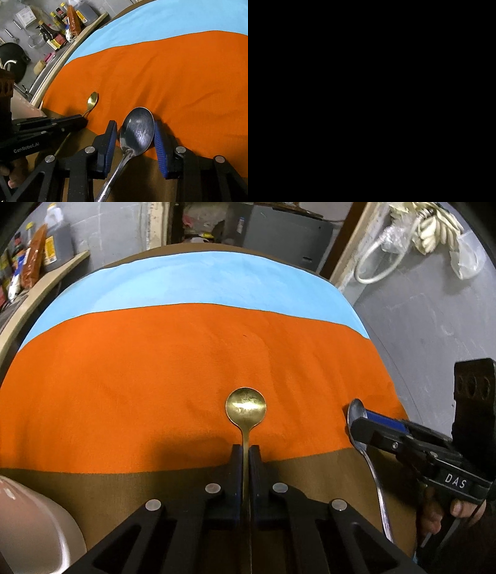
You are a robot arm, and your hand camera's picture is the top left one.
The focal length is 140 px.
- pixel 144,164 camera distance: 4.1 inches
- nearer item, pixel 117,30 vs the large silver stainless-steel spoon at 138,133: the large silver stainless-steel spoon at 138,133
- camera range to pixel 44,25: 27.0 inches
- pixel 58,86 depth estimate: 12.9 inches
